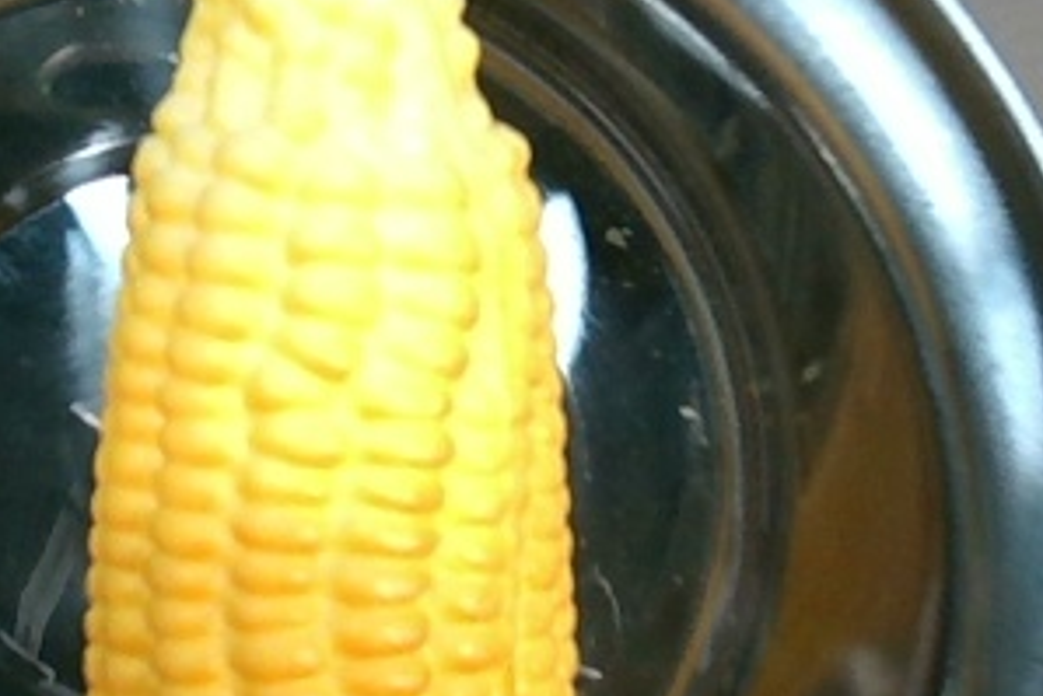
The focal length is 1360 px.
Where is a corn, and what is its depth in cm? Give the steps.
Position in the image: (334, 624)
Endpoints: (96, 487), (565, 487)
Size in pixels = 565 - 96 = 469 px
True size ≈ 4.0 cm
Depth = focal length * true size / size in pixels = 1360 * 4.0 / 469 = 11.6 cm
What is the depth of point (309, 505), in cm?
10.6
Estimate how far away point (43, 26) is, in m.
0.215
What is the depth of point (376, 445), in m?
0.106
